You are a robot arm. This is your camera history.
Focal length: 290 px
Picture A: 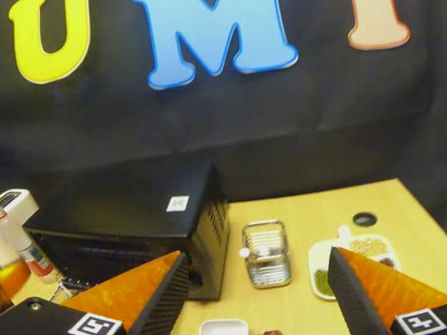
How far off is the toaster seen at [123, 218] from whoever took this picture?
16.0 inches

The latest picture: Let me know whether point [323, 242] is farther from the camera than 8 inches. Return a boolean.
true

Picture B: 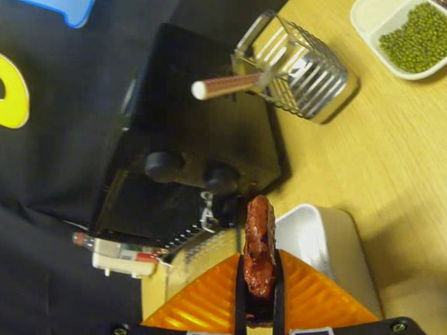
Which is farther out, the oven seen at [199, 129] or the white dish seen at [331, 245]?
the oven

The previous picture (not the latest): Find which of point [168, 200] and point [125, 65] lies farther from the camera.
point [125, 65]

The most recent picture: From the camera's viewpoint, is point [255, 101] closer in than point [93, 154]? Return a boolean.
true

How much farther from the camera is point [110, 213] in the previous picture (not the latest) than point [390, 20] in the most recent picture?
9.4 inches

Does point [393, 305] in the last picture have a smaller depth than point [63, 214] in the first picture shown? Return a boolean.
true

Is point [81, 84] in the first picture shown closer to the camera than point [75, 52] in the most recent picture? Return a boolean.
false

